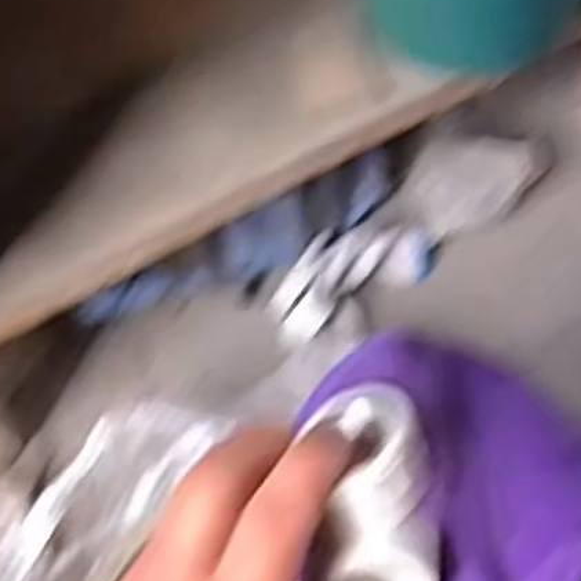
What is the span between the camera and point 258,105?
822 mm

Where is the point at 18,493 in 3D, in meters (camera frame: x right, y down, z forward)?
(-0.247, 0.184, 0.850)

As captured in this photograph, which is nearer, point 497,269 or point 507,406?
point 507,406

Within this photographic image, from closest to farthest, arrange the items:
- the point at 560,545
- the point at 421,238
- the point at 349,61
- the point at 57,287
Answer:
1. the point at 560,545
2. the point at 57,287
3. the point at 349,61
4. the point at 421,238

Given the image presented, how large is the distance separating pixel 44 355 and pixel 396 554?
65.5 centimetres

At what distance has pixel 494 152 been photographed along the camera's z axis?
901 millimetres

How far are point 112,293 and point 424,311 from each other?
31.8cm

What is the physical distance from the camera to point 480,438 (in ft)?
0.97

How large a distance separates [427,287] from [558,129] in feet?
0.85

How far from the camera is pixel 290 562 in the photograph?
10.33 inches

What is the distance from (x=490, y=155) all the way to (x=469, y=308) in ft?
0.53

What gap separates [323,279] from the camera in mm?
893

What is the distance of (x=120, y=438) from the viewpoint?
0.79 meters

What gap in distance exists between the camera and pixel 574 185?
0.99m

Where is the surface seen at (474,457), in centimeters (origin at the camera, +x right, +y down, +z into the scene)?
(6.0, 5.5, 29.3)

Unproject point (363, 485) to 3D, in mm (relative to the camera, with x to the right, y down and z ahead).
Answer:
(23, 59, 275)

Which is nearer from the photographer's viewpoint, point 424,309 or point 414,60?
point 414,60

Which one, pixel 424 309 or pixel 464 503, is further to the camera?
pixel 424 309

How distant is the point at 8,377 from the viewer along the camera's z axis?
2.793 ft

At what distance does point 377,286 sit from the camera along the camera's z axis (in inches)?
36.42

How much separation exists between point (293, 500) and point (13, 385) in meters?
0.65

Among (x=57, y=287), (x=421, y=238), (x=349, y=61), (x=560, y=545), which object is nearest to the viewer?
(x=560, y=545)

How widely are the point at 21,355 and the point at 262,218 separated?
261mm
